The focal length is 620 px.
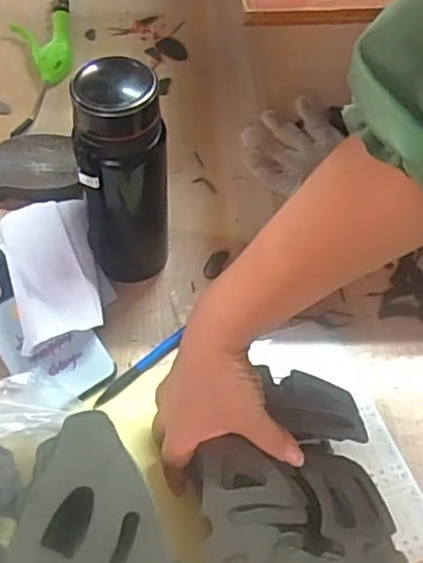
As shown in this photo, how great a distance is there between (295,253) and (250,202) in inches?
11.38

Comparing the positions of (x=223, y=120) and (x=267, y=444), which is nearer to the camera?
(x=267, y=444)

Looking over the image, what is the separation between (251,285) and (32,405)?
0.205 metres

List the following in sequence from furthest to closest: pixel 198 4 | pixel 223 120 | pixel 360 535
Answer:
pixel 198 4
pixel 223 120
pixel 360 535

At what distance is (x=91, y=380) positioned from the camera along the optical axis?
0.535 metres

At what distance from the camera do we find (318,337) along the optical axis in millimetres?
577

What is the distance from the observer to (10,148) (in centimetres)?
65.5

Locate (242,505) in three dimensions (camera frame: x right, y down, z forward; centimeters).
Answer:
(1.9, 14.8, 43.2)

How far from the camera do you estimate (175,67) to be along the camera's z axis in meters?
0.778

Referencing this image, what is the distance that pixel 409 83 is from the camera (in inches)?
13.21

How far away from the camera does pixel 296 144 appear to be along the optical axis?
0.689m

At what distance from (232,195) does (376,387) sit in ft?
0.792

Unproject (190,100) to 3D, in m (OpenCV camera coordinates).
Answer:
(-0.026, -0.224, 0.747)

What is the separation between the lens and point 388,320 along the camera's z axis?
596 mm

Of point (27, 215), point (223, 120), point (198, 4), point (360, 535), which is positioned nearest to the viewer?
point (360, 535)

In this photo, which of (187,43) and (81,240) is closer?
(81,240)

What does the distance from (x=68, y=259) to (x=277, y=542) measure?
26.7cm

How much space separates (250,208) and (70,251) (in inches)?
8.26

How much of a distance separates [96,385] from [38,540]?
14.8 cm

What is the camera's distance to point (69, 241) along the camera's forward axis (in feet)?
1.727

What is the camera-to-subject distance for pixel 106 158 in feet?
1.471

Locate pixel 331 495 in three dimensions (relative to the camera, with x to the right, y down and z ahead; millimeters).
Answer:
(78, 140, 437)

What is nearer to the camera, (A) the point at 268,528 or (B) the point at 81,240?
(A) the point at 268,528
